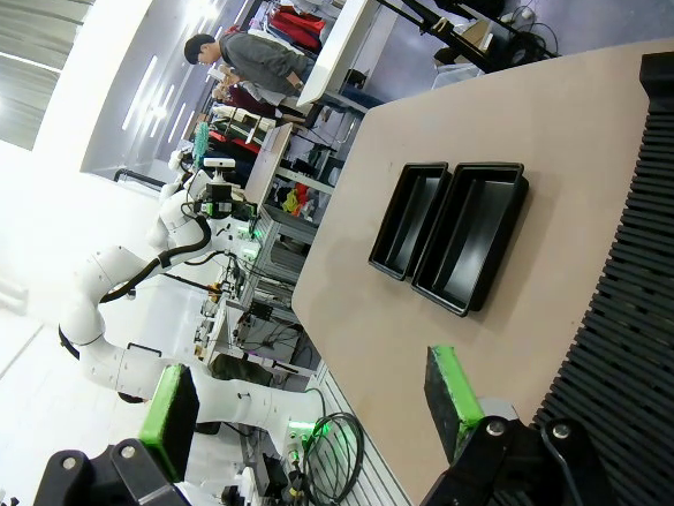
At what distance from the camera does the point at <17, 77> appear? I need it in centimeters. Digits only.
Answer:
327.8
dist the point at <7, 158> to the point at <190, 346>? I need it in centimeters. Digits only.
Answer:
295.0
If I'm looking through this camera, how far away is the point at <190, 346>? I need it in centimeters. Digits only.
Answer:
255.5
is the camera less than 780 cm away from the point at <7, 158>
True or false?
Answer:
true
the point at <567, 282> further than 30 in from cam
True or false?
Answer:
false
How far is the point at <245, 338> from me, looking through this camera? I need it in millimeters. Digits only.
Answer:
3328
